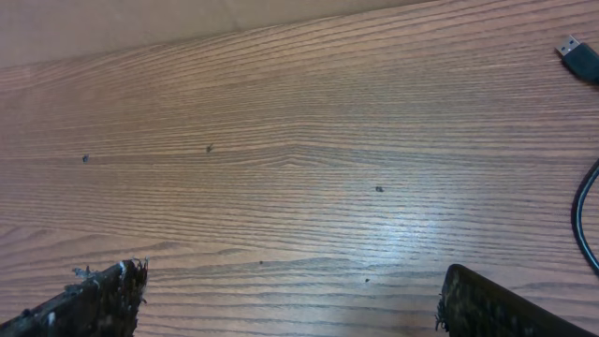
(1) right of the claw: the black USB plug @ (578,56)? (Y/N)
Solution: Y
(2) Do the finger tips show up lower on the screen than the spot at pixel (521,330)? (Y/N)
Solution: N.
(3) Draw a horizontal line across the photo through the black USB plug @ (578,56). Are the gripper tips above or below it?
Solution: The gripper tips appear below the black USB plug @ (578,56) in the photo.
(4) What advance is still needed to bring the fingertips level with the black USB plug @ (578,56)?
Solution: 184 millimetres ahead.
